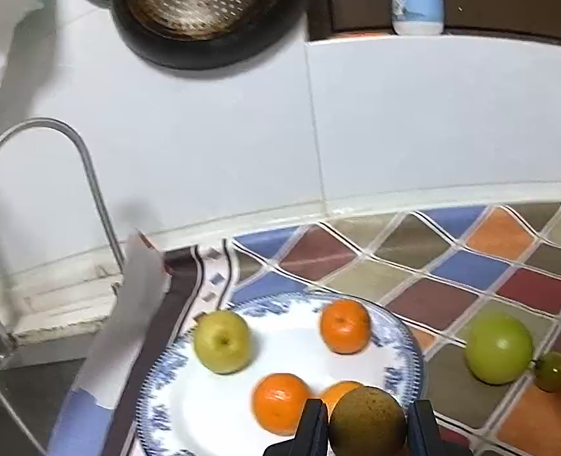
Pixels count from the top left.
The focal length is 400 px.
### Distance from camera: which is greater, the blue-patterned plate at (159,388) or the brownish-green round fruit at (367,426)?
the blue-patterned plate

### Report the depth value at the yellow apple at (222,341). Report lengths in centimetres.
28.5 centimetres

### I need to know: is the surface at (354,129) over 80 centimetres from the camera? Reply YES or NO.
NO

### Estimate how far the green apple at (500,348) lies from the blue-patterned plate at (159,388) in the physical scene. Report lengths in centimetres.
25.6 centimetres

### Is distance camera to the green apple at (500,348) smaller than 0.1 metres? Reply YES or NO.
NO

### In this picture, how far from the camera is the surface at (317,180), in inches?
17.9 inches

